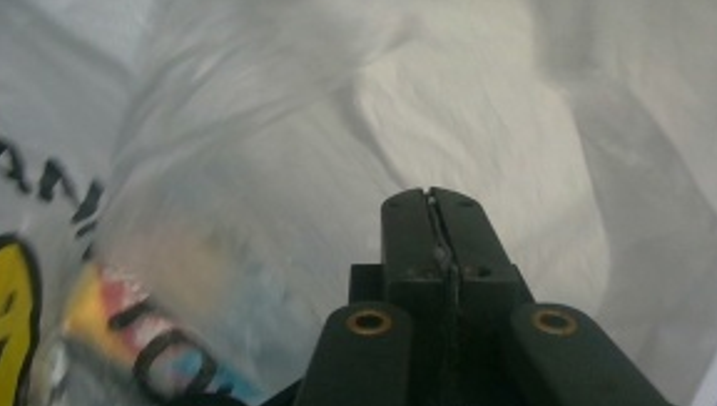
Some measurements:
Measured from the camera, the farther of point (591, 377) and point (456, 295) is point (456, 295).
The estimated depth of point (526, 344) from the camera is 6.5 cm.
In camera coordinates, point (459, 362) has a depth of 7.9 cm.
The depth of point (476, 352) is 7.9 cm.
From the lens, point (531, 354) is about 6.4 cm away.
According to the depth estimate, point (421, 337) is 8.0 cm from the camera.
